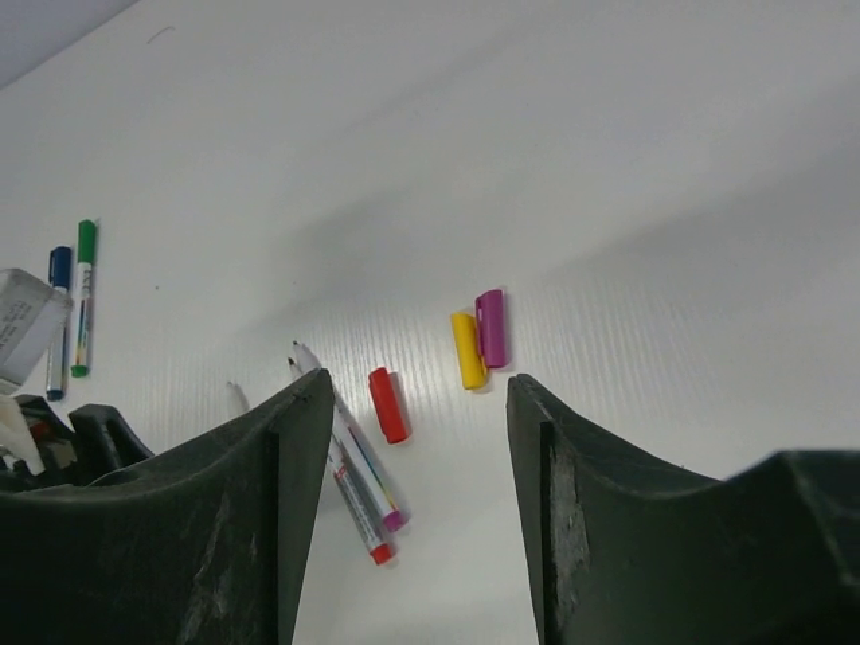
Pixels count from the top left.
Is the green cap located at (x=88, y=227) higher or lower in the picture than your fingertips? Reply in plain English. The green cap located at (x=88, y=227) is higher in the picture.
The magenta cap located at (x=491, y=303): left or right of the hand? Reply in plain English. To line up with the magenta cap located at (x=491, y=303), the gripper must shift right.
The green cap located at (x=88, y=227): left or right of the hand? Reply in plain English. To line up with the green cap located at (x=88, y=227), the gripper must shift left.
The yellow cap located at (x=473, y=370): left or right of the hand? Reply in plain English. To line up with the yellow cap located at (x=473, y=370), the gripper must shift right.
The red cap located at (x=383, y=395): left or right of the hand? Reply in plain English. To line up with the red cap located at (x=383, y=395), the gripper must shift left.
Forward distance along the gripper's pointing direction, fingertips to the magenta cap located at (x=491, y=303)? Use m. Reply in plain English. Depth-wise, along the approach, the magenta cap located at (x=491, y=303) lies in front of the fingers by 0.104 metres.
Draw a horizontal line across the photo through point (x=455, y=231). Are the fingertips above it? No.
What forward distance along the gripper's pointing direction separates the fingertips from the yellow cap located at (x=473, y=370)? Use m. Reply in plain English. The yellow cap located at (x=473, y=370) lies ahead of the gripper tips, along the gripper axis, by 0.073 metres.
